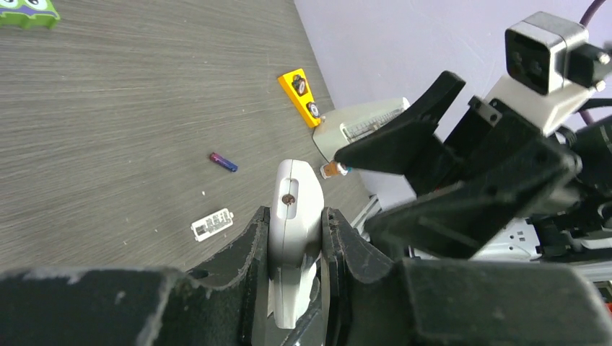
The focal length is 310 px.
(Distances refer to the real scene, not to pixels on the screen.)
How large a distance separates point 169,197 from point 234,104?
0.659ft

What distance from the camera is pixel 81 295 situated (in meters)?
0.032

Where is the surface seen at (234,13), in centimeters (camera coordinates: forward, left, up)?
(57.2, 13.1, 29.7)

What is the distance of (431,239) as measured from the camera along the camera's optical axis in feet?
0.709

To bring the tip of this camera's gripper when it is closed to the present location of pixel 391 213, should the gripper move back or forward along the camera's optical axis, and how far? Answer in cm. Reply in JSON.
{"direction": "forward", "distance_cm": 5.5}

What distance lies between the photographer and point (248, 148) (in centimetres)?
49.5

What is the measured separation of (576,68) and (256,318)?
232 millimetres

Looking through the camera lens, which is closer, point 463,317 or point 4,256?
point 463,317

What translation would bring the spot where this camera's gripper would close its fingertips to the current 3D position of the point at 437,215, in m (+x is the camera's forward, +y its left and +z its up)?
(0.055, -0.090, -0.009)

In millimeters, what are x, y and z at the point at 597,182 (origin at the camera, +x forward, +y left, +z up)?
(235, -222, -7)

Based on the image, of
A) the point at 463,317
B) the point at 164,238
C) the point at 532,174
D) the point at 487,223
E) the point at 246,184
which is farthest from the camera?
the point at 246,184

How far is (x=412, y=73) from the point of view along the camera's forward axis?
30.20 inches

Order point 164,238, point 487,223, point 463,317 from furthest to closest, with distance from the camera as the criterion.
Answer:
point 164,238 > point 487,223 > point 463,317

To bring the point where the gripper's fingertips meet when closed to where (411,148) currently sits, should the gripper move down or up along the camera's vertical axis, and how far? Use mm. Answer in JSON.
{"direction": "up", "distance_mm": 41}

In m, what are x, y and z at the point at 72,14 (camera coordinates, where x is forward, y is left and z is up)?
(0.322, 0.244, 0.167)

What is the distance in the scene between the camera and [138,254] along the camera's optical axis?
1.014ft

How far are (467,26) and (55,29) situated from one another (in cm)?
74.6

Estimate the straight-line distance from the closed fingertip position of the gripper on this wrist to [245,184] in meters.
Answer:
0.328

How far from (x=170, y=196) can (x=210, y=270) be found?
313 millimetres

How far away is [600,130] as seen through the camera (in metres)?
0.229

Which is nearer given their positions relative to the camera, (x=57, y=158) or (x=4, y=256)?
(x=4, y=256)

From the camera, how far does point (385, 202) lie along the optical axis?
2.931ft

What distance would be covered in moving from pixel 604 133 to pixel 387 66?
2.007ft

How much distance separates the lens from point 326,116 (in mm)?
718

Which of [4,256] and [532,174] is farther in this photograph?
[4,256]

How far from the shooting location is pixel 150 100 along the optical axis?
0.372 meters

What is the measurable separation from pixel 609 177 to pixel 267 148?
1.403ft
